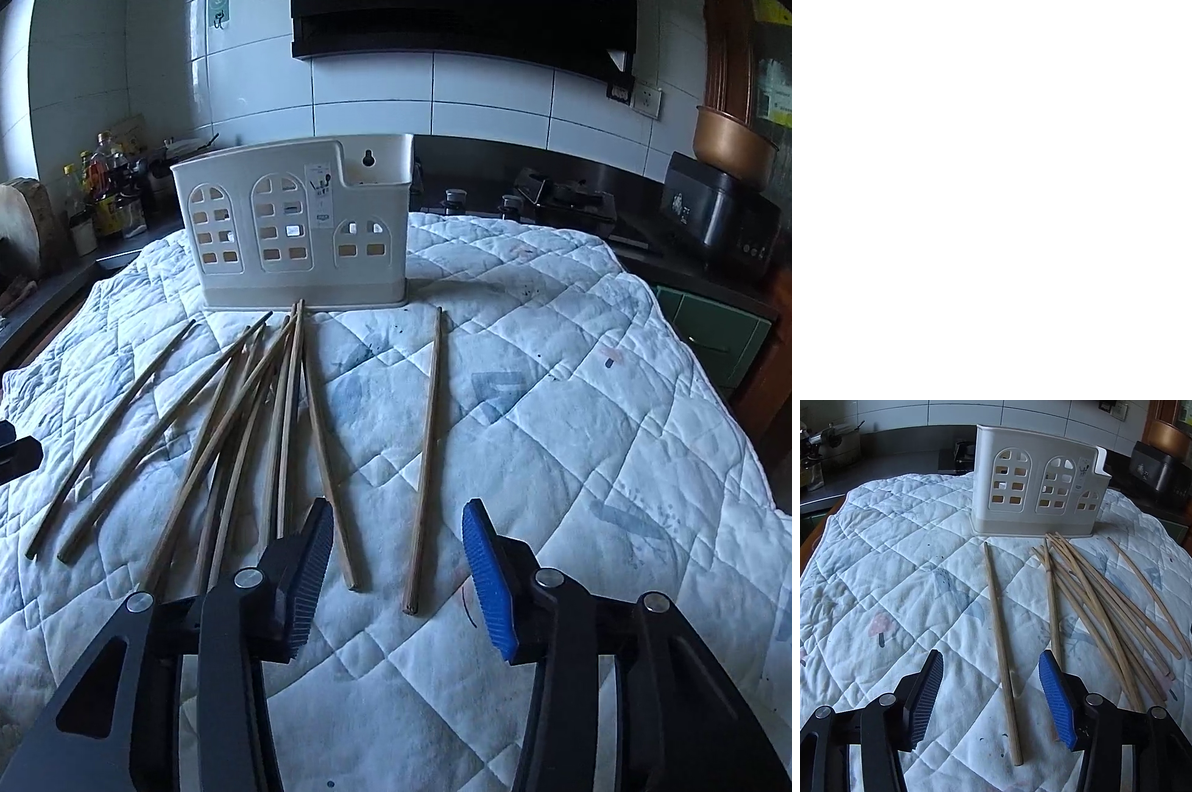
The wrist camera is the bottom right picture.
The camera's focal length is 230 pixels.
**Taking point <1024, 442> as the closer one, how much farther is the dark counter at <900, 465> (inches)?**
17 inches

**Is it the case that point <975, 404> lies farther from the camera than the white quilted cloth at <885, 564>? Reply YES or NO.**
YES

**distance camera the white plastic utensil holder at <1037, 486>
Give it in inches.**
10 inches

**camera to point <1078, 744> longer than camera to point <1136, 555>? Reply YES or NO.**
NO

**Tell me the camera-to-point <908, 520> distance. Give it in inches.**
12 inches

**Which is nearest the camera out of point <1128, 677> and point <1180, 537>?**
Point <1128, 677>

